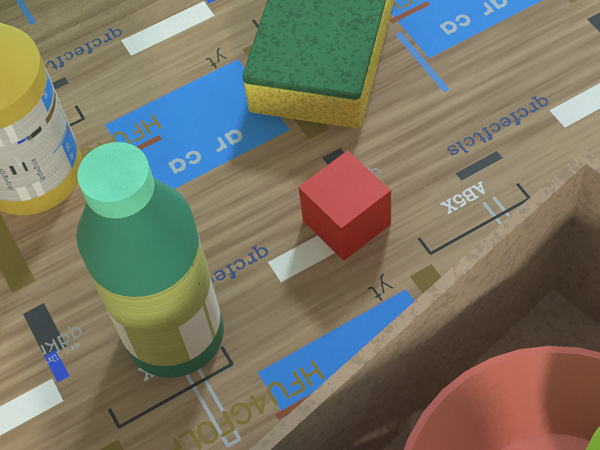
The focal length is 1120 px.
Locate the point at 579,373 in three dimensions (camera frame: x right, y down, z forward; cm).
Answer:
(11.8, 6.3, 47.2)

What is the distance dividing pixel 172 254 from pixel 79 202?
16.9 centimetres

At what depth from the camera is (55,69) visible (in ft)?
2.282

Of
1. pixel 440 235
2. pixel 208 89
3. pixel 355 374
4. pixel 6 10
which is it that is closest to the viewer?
pixel 355 374

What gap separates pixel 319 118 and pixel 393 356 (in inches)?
8.72

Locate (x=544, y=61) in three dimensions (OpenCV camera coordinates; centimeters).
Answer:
(14.7, -9.9, 67.2)

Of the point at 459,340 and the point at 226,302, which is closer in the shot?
the point at 459,340

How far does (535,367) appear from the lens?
47.0cm

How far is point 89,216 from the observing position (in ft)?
1.582

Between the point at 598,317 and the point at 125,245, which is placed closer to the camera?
the point at 125,245

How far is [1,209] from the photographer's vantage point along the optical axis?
0.641m

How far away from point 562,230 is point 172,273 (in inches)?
7.33

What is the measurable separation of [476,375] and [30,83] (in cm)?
27.1

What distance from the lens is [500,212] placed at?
61.9 centimetres

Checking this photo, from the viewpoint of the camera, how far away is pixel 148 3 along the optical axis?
0.719 m

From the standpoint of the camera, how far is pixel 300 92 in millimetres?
638

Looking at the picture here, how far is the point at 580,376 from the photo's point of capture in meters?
0.472
